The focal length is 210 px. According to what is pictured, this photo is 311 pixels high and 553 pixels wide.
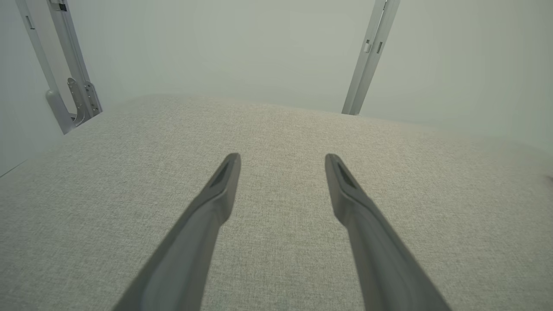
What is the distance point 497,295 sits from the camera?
17.2 centimetres

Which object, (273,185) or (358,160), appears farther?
(358,160)

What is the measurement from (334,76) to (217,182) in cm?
70.0

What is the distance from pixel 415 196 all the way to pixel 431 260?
83 mm

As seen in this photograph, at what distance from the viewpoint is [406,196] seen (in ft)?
0.827

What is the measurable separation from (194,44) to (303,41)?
0.339 metres

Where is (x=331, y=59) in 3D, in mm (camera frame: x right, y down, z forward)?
(174, -288, 673)

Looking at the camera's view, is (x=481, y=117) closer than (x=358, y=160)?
No

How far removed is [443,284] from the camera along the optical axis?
176 mm

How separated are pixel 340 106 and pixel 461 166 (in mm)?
479

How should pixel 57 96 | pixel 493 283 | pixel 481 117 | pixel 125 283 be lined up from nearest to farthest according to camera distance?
pixel 125 283 < pixel 493 283 < pixel 57 96 < pixel 481 117

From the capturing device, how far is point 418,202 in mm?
248

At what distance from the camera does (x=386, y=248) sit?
6.5cm

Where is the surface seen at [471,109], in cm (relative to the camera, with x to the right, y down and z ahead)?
(70.0, -14.7, 73.5)

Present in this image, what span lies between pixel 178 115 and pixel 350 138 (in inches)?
11.39

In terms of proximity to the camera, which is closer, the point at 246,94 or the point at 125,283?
the point at 125,283

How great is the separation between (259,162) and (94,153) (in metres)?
0.204

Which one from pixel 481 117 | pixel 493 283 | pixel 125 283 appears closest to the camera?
pixel 125 283

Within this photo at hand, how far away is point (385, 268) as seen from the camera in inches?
2.37

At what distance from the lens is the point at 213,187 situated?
0.282 ft

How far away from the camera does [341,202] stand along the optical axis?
0.087 meters

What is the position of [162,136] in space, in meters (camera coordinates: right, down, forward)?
(-0.161, -0.019, 0.293)

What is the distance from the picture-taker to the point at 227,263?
0.170m
